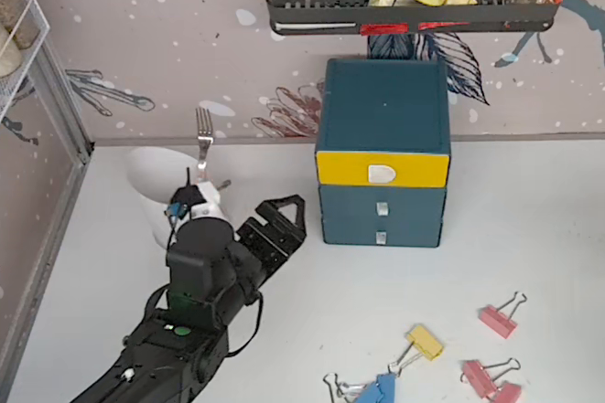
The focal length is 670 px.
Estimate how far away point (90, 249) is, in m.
1.081
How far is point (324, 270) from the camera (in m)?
0.961
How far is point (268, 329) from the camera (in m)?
0.972
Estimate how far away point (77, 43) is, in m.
1.114
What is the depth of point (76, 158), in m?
1.272
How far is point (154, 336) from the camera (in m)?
0.632
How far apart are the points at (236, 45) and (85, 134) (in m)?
0.359
